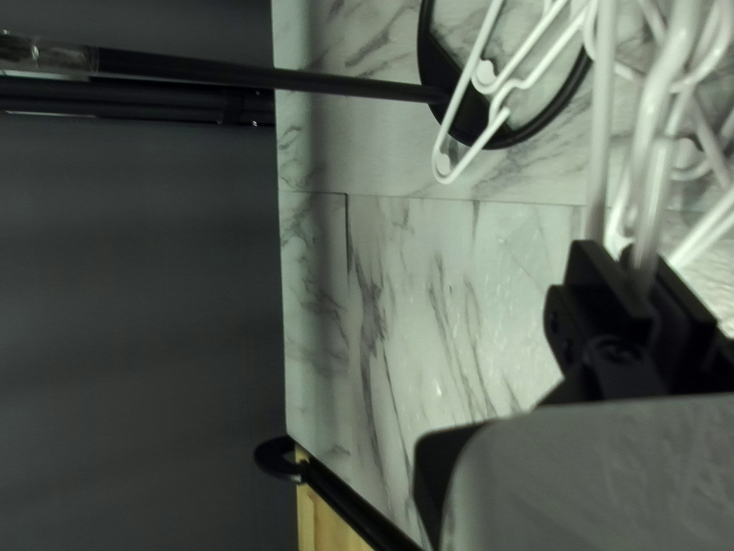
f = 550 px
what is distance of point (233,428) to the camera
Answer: approx. 78.3 centimeters
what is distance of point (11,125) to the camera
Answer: approx. 62.7 centimeters
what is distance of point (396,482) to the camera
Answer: approx. 51.5 centimeters
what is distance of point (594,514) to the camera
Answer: approx. 6.7 centimeters
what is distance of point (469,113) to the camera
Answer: approx. 38.5 centimeters
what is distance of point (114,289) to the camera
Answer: approx. 69.3 centimeters
